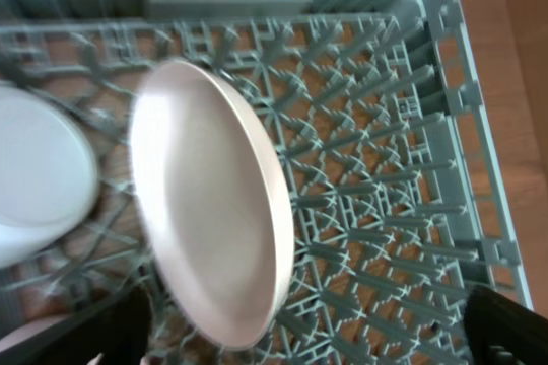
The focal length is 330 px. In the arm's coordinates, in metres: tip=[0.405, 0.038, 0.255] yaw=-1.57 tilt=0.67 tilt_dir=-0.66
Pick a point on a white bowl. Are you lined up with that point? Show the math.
White bowl: pixel (211, 186)
Going straight down, the gripper lands at: (213, 247)
Gap right in the image ≈ -0.004 m
Gap up in the image ≈ 0.042 m
Image right, in the arm's axes = (cos(yaw), sin(yaw)) = (cos(-1.57), sin(-1.57)) = (0.001, -1.000)
Image up, in the arm's axes = (-sin(yaw), cos(yaw)) = (1.000, 0.001)
Move = gap right × image right + gap up × image up = -0.004 × (0.001, -1.000) + 0.042 × (1.000, 0.001) = (0.042, 0.004) m
New position = tip + move = (0.405, 0.038) + (0.042, 0.004) = (0.447, 0.042) m
Distance to move = √(0.042² + 0.004²) = 0.042 m
Lined up (within 0.02 m)? 0.042 ≥ 0.02, so no
